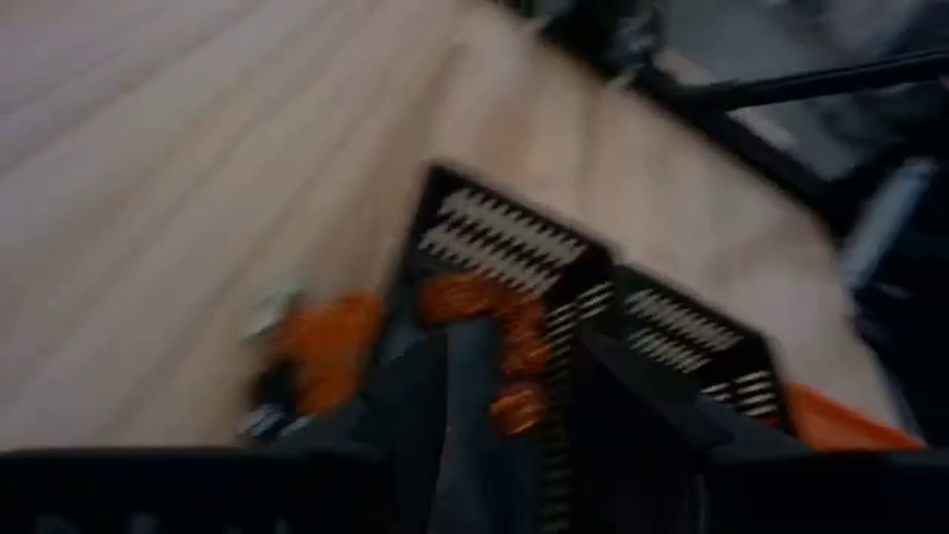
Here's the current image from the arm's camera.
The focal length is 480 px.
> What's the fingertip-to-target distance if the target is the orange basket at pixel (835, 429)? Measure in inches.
10.7 in
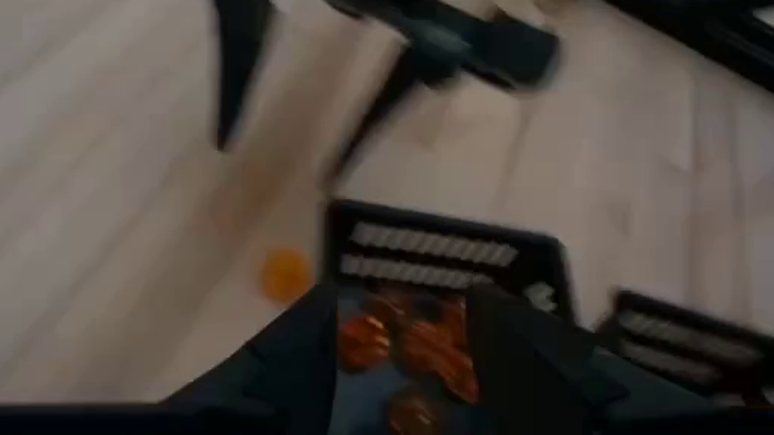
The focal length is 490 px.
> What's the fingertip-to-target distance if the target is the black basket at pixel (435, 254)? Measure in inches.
4.8 in
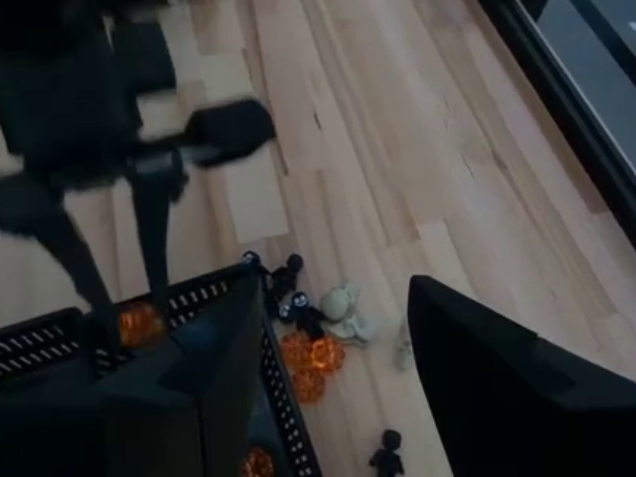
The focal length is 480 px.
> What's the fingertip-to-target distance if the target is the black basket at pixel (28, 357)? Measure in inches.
11.2 in
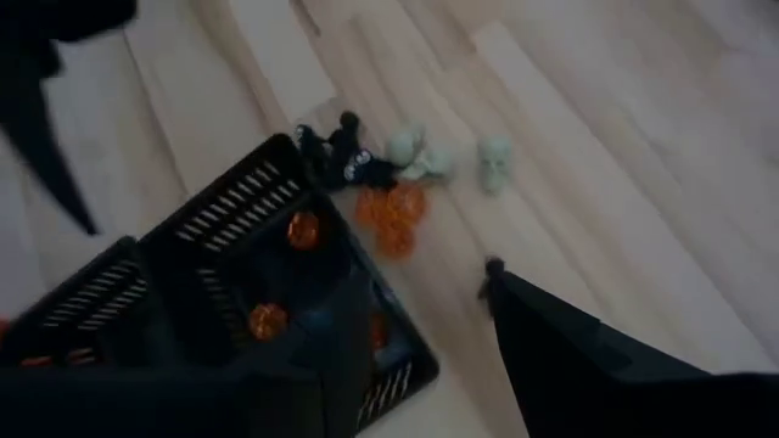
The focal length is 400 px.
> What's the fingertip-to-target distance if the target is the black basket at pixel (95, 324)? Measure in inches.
10.7 in
